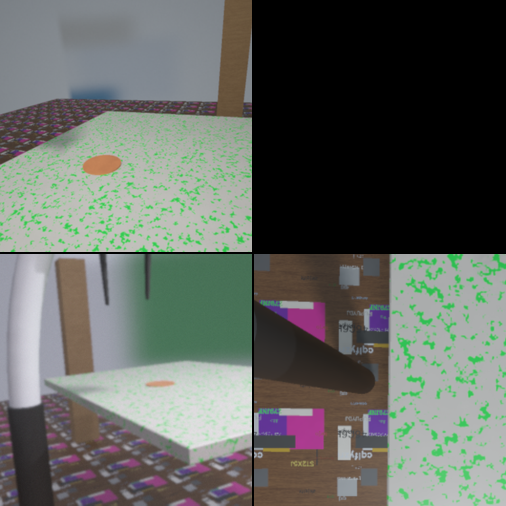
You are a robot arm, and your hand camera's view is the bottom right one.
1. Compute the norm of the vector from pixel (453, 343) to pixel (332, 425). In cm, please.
The distance is about 87.6 centimeters.
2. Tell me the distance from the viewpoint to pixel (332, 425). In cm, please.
120.4 centimeters from the camera.
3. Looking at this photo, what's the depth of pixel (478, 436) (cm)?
Estimated at 37.0 centimeters.
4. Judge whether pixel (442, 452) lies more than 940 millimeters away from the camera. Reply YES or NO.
NO.
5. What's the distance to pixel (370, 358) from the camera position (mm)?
Roughly 1204 millimeters from the viewpoint.
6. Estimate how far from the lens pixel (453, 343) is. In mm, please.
Somewhere near 382 millimeters.
